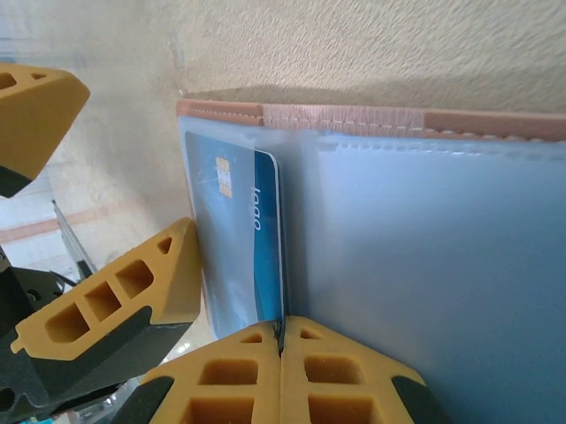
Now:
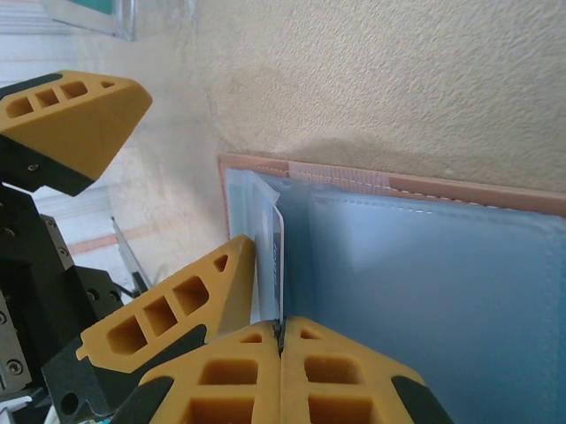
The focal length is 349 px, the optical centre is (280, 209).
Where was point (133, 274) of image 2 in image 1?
[79, 263]
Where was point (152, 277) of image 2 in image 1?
[100, 266]
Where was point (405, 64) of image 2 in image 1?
out of view
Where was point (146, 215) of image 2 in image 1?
[92, 196]
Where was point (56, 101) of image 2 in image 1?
out of view
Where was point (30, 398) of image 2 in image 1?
out of view
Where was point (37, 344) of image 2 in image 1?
out of view
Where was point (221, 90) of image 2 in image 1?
[190, 35]
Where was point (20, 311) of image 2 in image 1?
out of view
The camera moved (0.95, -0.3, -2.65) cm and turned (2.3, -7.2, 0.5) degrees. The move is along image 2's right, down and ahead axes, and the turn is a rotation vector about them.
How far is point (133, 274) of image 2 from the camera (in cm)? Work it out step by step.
In image 1: (79, 263)
Lens distortion: small
Corrected for the turn = (79, 263) rotated by (-2.3, 7.2, -0.5) degrees = (133, 275)
Parallax in y = 275 − 274 = 1 px, too small to triangulate
Estimated depth ≈ 57.4 cm
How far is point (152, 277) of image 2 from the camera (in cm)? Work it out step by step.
In image 1: (100, 266)
Lens distortion: small
Corrected for the turn = (100, 266) rotated by (-2.3, 7.2, -0.5) degrees = (152, 278)
Parallax in y = 278 − 277 = 1 px, too small to triangulate
Estimated depth ≈ 45.7 cm
